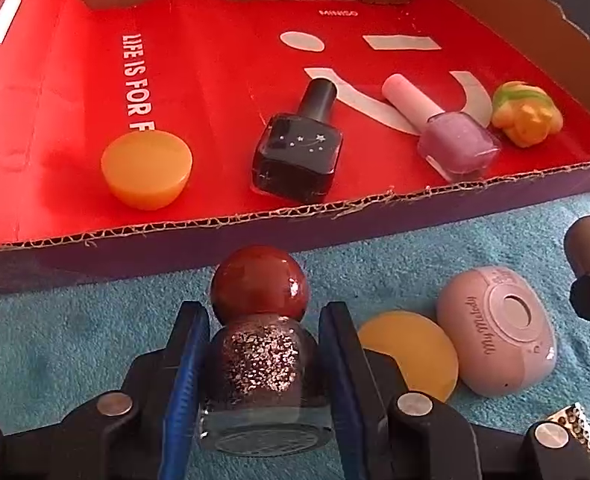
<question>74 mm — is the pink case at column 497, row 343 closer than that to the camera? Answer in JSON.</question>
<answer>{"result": false}</answer>
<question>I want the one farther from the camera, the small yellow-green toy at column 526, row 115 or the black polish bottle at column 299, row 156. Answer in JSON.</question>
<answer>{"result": "small yellow-green toy"}</answer>
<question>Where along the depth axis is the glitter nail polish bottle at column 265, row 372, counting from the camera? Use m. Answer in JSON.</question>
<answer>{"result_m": 0.097}</answer>
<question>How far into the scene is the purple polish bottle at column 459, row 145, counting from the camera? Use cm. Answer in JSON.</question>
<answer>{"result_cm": 21.4}</answer>
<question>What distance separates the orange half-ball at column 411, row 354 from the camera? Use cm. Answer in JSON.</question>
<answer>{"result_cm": 14.3}</answer>
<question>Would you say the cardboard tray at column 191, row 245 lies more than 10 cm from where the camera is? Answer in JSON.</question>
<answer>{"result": true}</answer>
